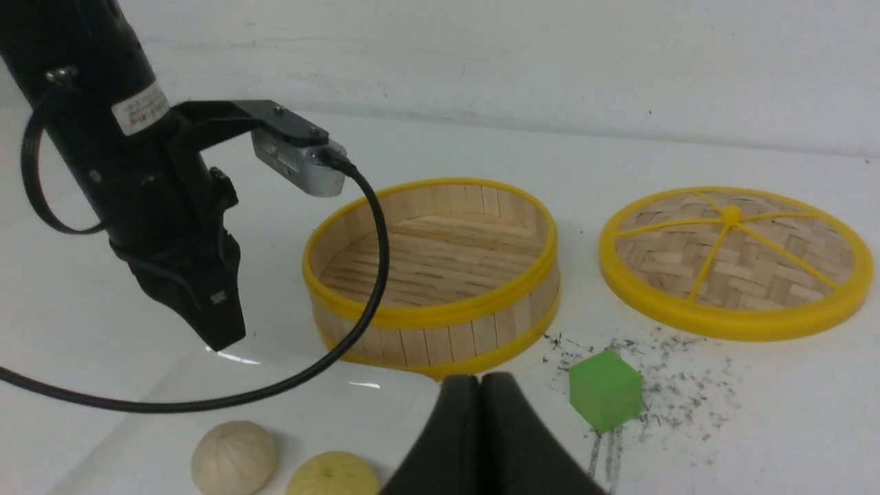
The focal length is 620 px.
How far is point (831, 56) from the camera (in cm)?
67.3
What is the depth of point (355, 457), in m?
0.38
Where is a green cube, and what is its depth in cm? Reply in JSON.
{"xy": [603, 379], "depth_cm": 40.8}
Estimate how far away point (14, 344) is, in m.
0.58
